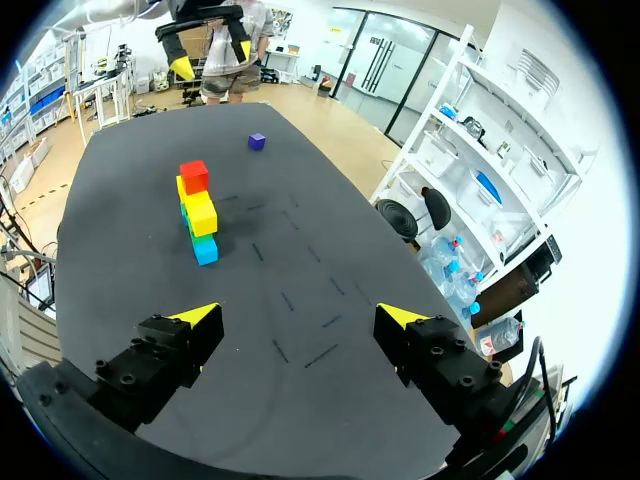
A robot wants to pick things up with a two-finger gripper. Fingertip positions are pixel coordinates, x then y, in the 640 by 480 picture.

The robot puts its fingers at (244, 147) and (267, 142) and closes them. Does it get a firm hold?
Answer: Yes

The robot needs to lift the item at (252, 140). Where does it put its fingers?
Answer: [[244, 142], [268, 145]]

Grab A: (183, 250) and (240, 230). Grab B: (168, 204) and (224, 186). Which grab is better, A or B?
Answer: B

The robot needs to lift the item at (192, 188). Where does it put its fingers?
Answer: [[177, 202], [217, 189]]

